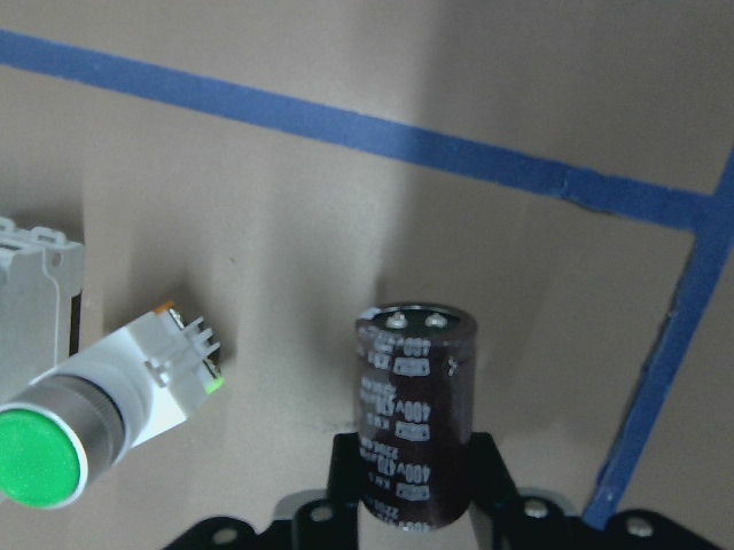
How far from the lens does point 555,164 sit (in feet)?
0.471

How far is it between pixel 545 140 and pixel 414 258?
1.90 inches

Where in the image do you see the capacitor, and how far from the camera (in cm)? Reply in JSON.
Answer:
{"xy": [415, 390], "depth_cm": 12.4}

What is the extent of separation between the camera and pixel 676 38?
132 millimetres

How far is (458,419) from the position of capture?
130 mm

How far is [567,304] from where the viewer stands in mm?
153

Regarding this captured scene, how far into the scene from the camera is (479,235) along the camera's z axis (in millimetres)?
152

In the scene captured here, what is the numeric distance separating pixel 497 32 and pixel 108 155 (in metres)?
0.119

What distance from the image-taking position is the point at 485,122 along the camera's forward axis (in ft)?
0.471

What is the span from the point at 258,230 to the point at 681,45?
0.406 feet

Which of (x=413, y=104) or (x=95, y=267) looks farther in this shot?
(x=95, y=267)

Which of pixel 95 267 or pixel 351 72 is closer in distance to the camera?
pixel 351 72

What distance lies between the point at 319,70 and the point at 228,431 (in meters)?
0.120

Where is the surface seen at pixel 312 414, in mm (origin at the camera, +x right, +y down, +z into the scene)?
(-20, 46, 174)

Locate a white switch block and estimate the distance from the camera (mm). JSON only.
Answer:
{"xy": [29, 298], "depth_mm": 152}

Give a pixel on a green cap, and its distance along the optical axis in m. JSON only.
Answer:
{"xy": [39, 460], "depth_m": 0.120}

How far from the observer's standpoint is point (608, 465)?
0.163 m

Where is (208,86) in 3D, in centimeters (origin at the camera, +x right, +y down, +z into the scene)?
(-4.7, -5.4, 15.2)

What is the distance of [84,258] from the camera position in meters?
0.172

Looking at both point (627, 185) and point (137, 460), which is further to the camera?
point (137, 460)
